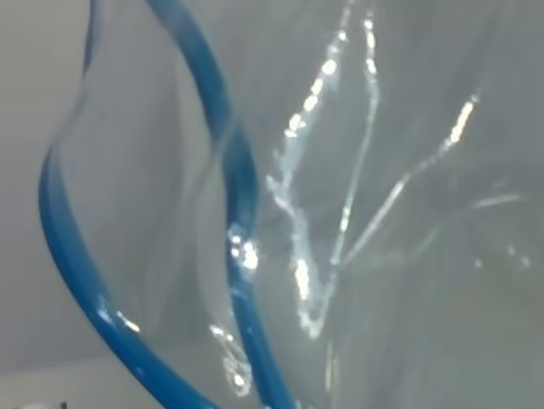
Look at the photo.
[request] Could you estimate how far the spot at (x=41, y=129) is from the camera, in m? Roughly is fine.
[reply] It's 0.81m away.
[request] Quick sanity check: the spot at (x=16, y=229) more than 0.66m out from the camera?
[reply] Yes.
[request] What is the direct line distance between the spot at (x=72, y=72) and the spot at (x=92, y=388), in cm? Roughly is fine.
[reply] 64cm or so.
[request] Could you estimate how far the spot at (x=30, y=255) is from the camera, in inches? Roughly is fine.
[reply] That's 34in.
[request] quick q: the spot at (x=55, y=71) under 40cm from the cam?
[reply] No.
